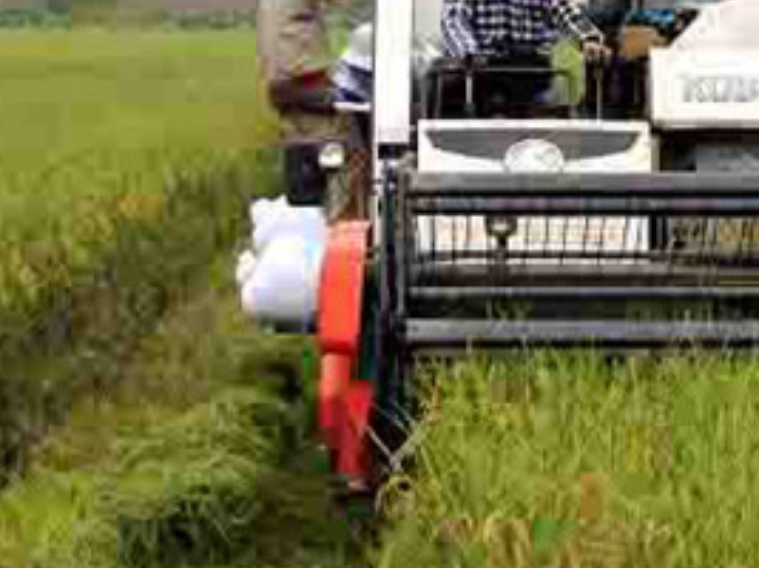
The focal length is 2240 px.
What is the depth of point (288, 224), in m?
8.273
